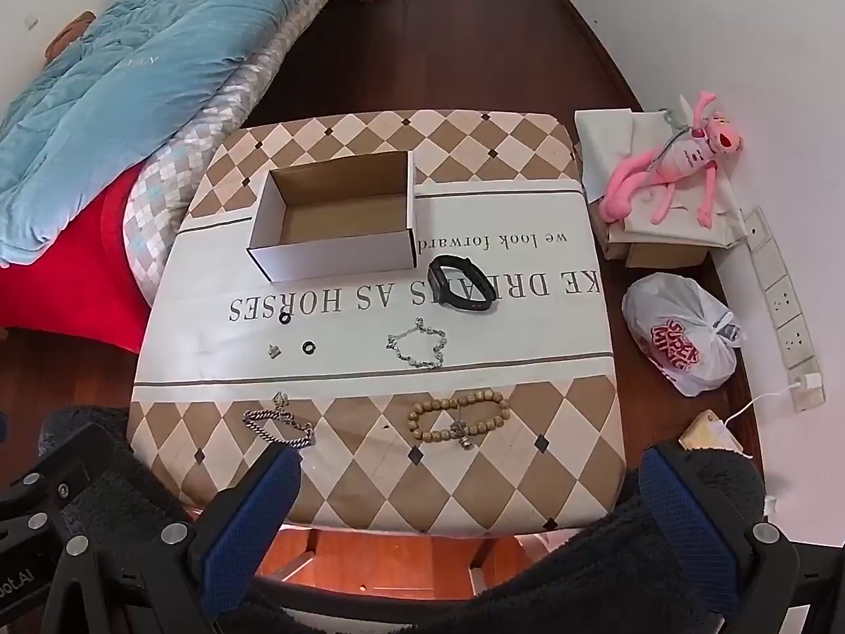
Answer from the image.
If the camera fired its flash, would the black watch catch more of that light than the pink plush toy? yes
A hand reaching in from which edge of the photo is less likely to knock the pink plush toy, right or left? left
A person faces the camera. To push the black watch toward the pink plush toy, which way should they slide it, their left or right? left
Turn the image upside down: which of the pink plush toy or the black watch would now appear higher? the black watch
